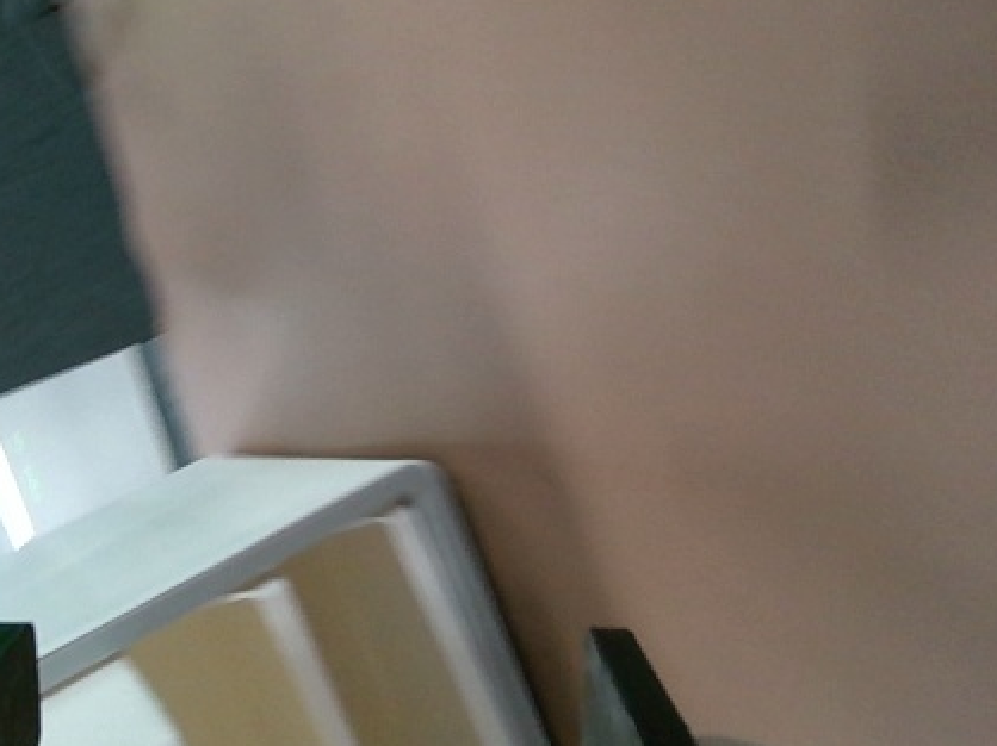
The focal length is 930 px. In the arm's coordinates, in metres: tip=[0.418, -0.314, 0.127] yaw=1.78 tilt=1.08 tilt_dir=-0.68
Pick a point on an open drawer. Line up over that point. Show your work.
Open drawer: pixel (313, 701)
Spot straight below the gripper: (780, 371)
Error right in the image: about -0.094 m
Error up in the image: about -0.195 m
Image right, in the arm's axes = (cos(yaw), sin(yaw)) = (cos(1.78), sin(1.78)) = (-0.208, 0.978)
Image up, in the arm's axes = (-sin(yaw), cos(yaw)) = (-0.978, -0.208)
Move = error right * image right + error up * image up = -0.094 * (-0.208, 0.978) + (-0.195) * (-0.978, -0.208) = (0.210, -0.051) m
Goal = tip + move = (0.418, -0.314) + (0.210, -0.051) = (0.628, -0.365) m
Distance to move = sqrt(0.210^2 + (-0.051)^2) = 0.216 m
Lined up already (within 0.02 m)? 0.216 >= 0.02, so no
